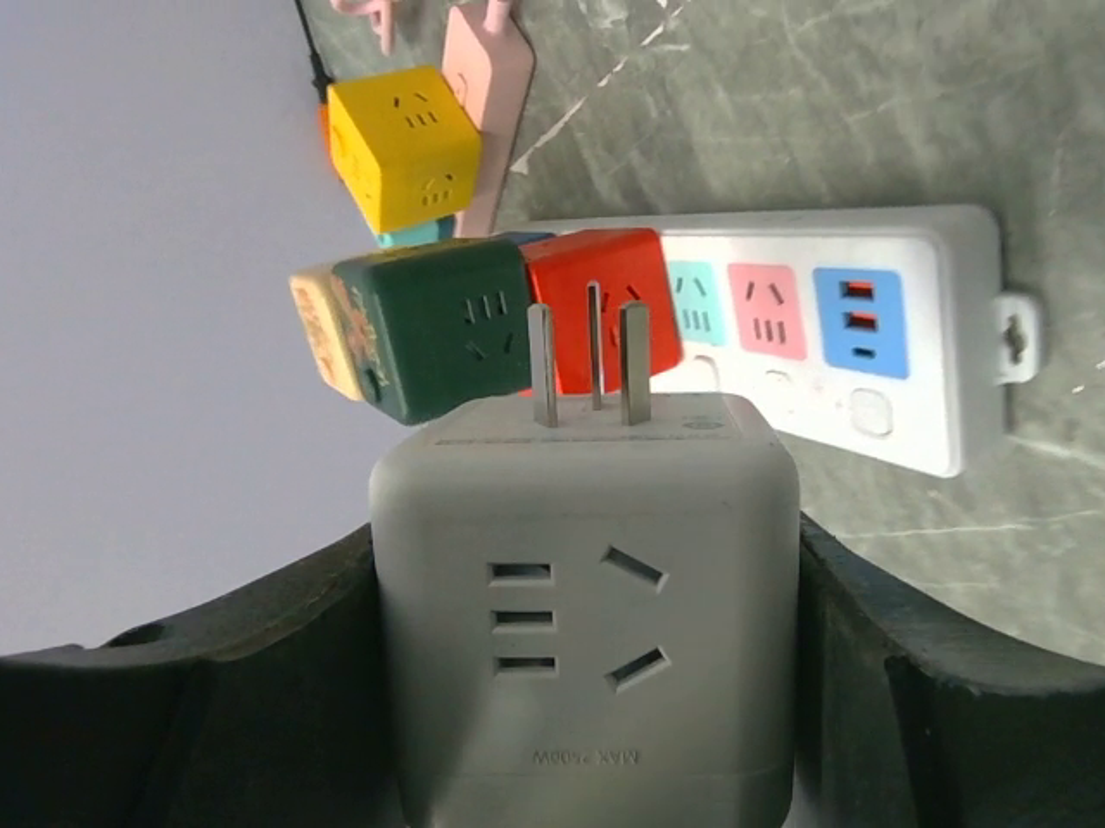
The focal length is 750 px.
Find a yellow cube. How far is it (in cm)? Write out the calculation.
Pixel: (401, 130)
Opposite edges: (392, 73), (421, 220)
Span in pixels = √((421 - 392)² + (220 - 73)²) = 150 px
Physical span ≈ 7.6 cm
Distance = focal length · physical span / span in pixels = 750 · 7.6 / 150 = 38.0 cm
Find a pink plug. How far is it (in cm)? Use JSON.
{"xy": [487, 50], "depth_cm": 36.1}
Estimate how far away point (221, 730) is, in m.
0.067
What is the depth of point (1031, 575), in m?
0.255
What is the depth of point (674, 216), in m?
0.329
